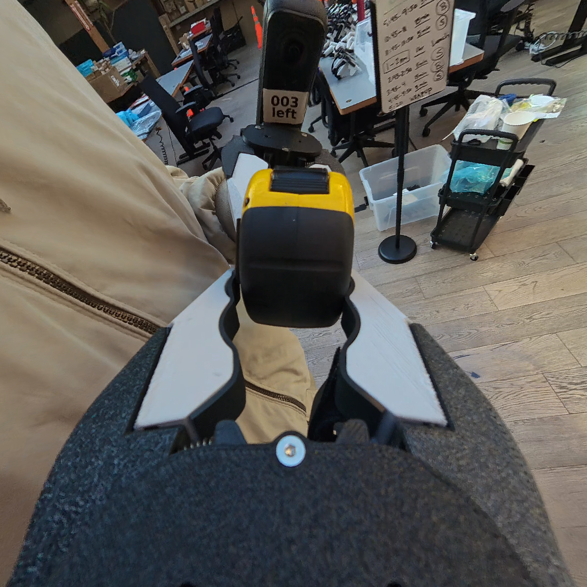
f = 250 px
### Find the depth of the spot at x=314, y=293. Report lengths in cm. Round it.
about 10 cm

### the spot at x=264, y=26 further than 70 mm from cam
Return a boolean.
true

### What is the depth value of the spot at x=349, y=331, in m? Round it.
about 0.10 m

